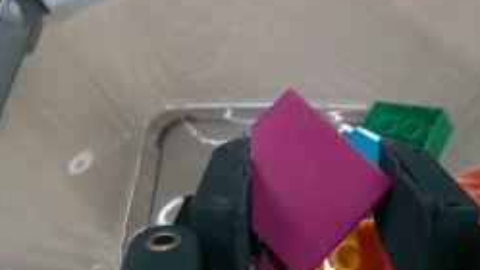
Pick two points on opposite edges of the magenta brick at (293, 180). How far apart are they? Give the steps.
Physical span: about 2.9 cm
Endpoints: (251, 141), (348, 232)
Span in pixels = sqrt((348 - 251)^2 + (232 - 141)^2) = 133 px
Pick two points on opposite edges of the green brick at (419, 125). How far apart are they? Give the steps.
Physical span: about 5.1 cm
Endpoints: (373, 106), (448, 137)
Span in pixels = sqrt((448 - 373)^2 + (137 - 106)^2) = 81 px
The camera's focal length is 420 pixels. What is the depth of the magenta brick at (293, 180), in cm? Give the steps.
Depth = focal length * physical span / span in pixels = 420 * 2.9 / 133 = 9.2 cm
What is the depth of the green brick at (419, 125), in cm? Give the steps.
Depth = focal length * physical span / span in pixels = 420 * 5.1 / 81 = 26.4 cm
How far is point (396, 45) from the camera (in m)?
0.24
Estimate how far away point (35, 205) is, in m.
0.20
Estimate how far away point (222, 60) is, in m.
0.26
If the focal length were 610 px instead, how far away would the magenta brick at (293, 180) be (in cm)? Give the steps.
Depth = focal length * physical span / span in pixels = 610 * 2.9 / 133 = 13.3 cm
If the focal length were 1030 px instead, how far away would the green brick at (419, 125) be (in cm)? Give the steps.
Depth = focal length * physical span / span in pixels = 1030 * 5.1 / 81 = 64.9 cm
